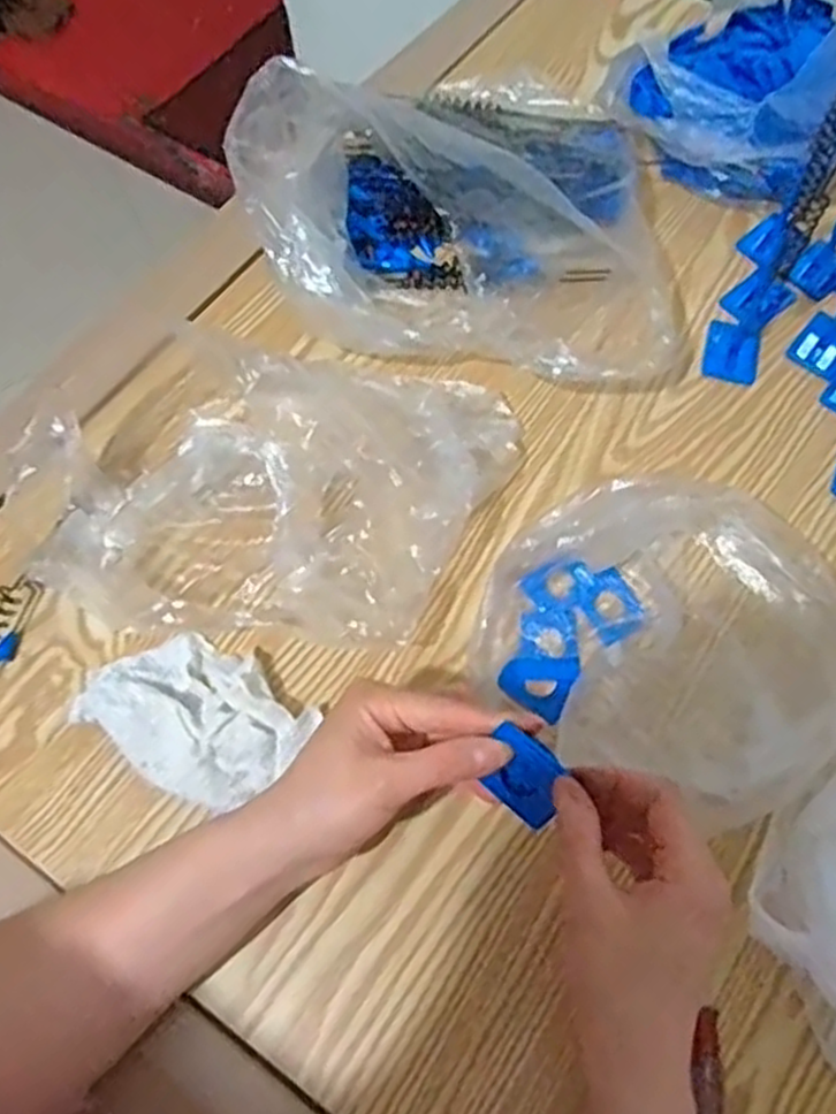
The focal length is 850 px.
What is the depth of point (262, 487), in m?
0.443
